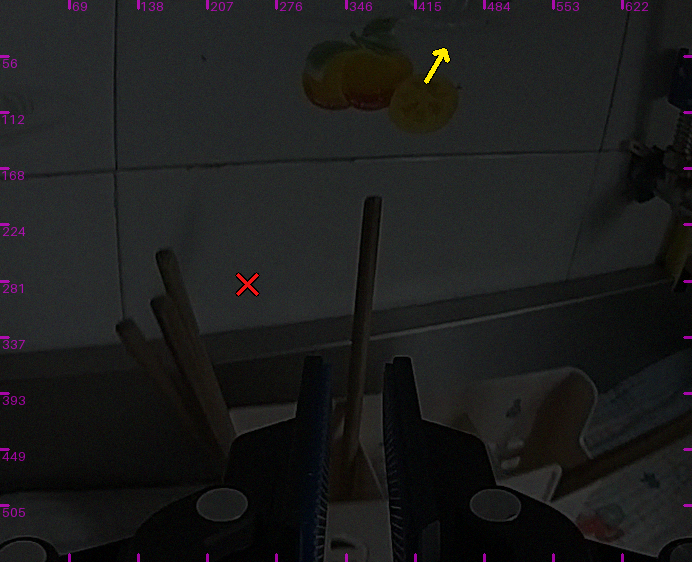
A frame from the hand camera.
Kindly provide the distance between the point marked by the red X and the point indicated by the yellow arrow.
Around 18.0 cm
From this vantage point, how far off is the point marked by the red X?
Around 38.8 cm
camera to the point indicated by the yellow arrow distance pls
Around 35.7 cm
